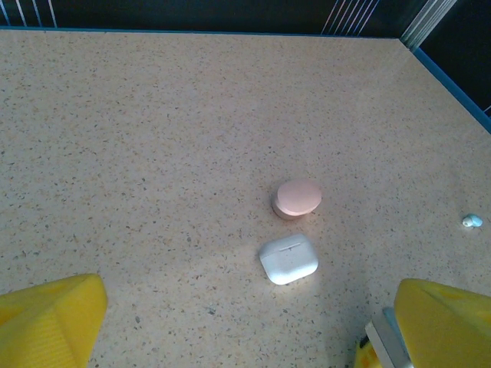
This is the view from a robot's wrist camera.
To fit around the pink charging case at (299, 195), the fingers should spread 0.043m.
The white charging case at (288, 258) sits 0.299m from the camera.
